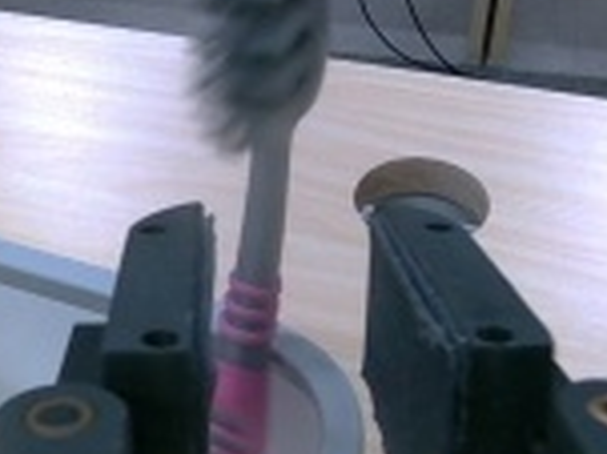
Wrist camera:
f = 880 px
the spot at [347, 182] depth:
35cm
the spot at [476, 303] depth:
8cm
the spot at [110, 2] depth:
182cm
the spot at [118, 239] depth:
32cm
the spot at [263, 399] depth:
13cm
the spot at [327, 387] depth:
13cm
